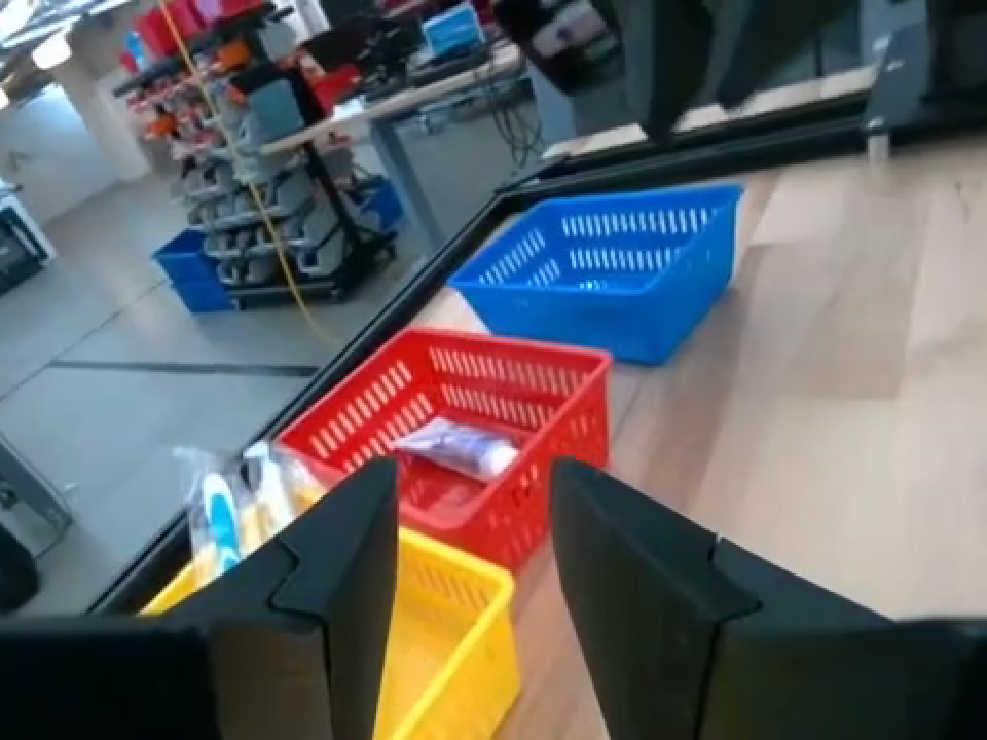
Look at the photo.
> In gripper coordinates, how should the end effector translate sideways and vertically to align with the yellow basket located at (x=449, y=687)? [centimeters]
Left: 0.1 centimetres, then down: 10.2 centimetres.
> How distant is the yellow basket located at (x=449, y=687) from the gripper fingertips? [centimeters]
11.8 centimetres.
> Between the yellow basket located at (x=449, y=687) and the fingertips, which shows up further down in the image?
The yellow basket located at (x=449, y=687).
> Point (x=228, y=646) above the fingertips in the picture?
No.
